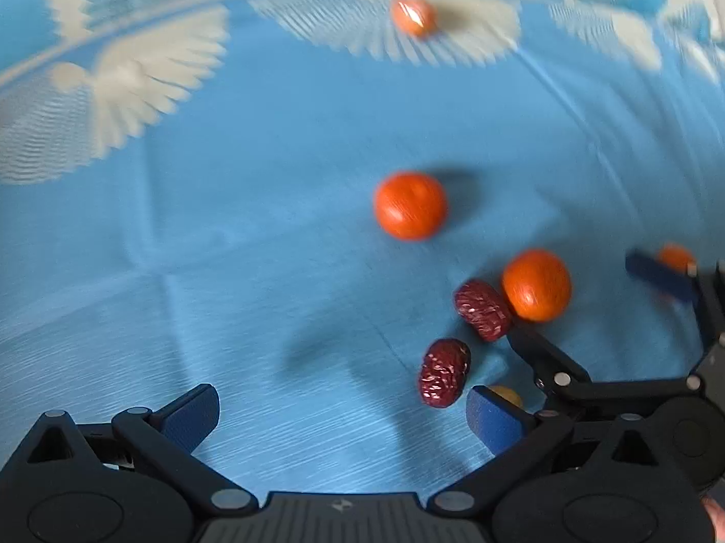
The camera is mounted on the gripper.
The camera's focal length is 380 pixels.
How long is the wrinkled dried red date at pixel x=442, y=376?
About 3.0 centimetres.
